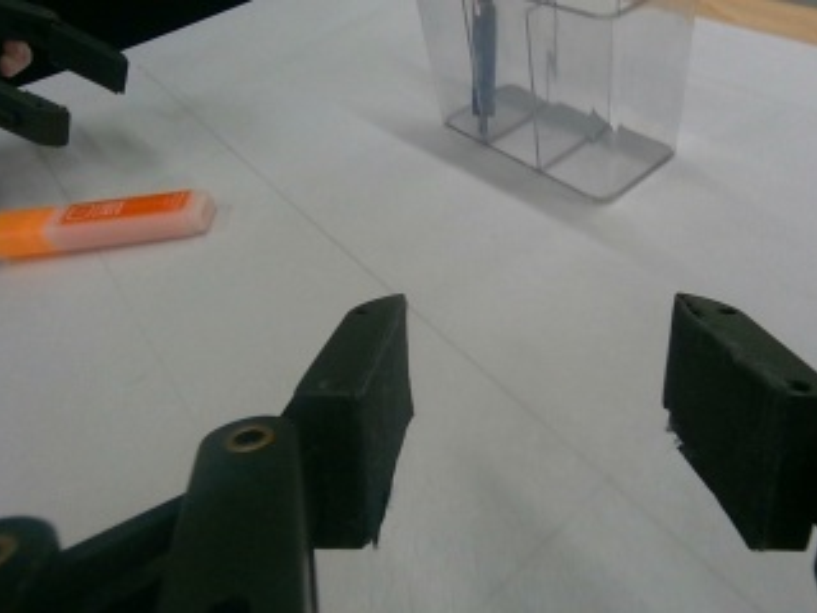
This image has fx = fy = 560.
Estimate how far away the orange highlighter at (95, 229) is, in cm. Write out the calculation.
True size ≈ 2.3 cm
Endpoints: (92, 203), (97, 246)
Size in the image = √((97 - 92)² + (246 - 203)²) = 43 px
Depth = focal length · true size / size in the image = 560 · 2.3 / 43 = 30.0 cm
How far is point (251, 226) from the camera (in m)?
0.29
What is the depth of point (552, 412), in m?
0.19
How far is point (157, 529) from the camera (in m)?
0.06
